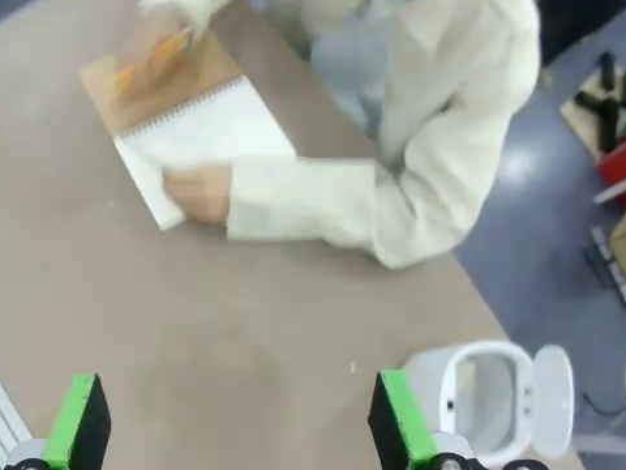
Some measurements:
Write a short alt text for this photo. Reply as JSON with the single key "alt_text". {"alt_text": "Blurry wrist-camera view of a person in a cream long-sleeved top at a tan table with a spiral notebook, with green and black gripper fingers in the foreground."}
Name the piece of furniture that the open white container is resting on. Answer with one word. table
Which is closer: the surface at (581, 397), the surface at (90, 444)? the surface at (90, 444)
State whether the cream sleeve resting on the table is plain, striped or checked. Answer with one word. plain
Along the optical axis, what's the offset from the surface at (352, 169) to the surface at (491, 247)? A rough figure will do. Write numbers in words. forty-four inches
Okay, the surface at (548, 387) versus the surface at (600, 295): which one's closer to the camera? the surface at (548, 387)
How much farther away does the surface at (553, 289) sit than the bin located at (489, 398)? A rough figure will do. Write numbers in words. forty-six inches
